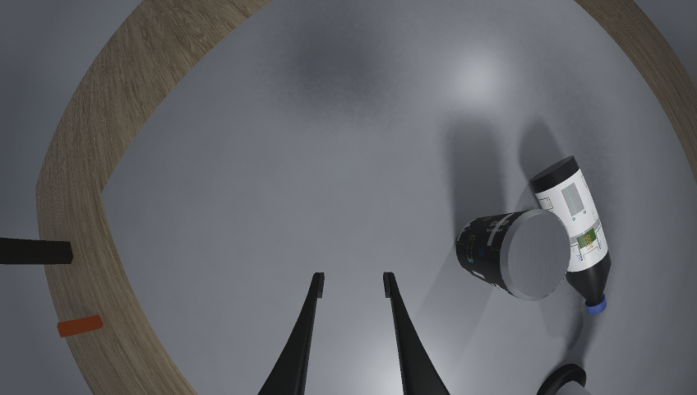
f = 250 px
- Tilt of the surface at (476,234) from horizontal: 90 degrees
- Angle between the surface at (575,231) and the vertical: 47 degrees
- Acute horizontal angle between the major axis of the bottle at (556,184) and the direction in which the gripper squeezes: 64 degrees
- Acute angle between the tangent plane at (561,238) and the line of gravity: 90 degrees
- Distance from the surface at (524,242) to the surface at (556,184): 0.120 m
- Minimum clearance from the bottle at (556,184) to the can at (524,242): 0.048 m
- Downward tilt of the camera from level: 79 degrees
